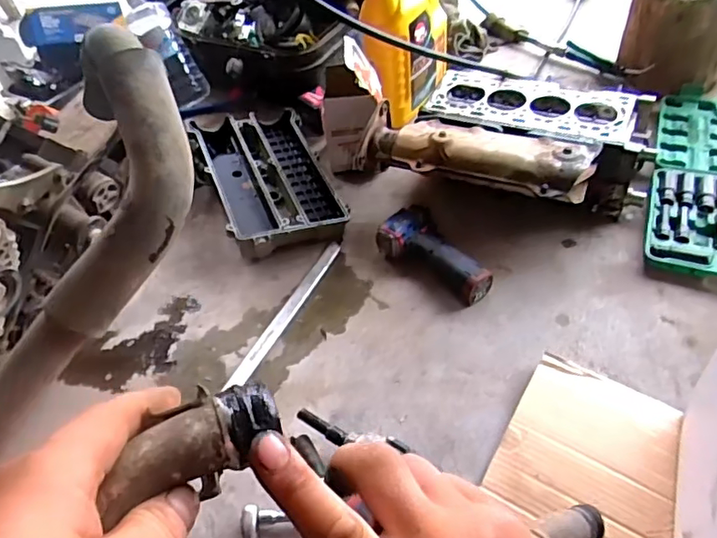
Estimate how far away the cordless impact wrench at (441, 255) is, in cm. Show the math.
Opposite edges: (389, 216), (476, 303)
Actual size parallel to the image plane: about 20.1 cm
Size in the image = sqrt((476 - 389)^2 + (303 - 216)^2) = 123 px
Focal length: about 560 px
Distance from the camera = focal length * actual size / size in the image = 560 * 20.1 / 123 = 91.5 cm
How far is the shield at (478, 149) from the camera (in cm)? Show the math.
Opposite edges: (364, 132), (593, 176)
Actual size parallel to the image plane: about 37.9 cm
Size in the image = sqrt((593 - 364)^2 + (176 - 132)^2) = 233 px
Distance from the camera = focal length * actual size / size in the image = 560 * 37.9 / 233 = 91.1 cm
